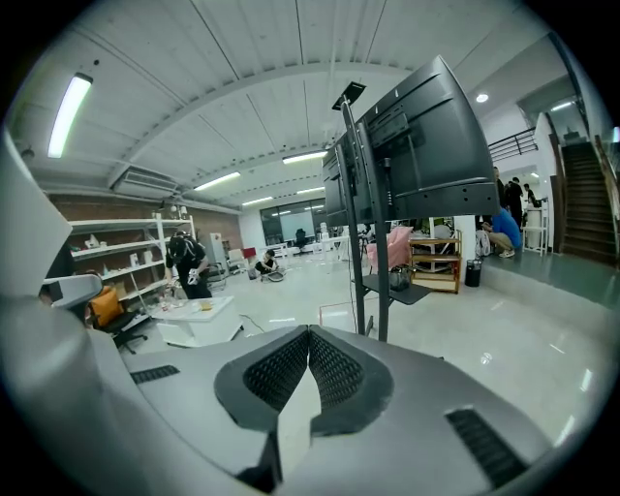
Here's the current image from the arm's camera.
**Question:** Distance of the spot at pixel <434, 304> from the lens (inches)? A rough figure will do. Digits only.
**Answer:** 52

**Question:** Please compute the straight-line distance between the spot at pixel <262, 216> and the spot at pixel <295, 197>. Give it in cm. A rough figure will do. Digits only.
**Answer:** 145

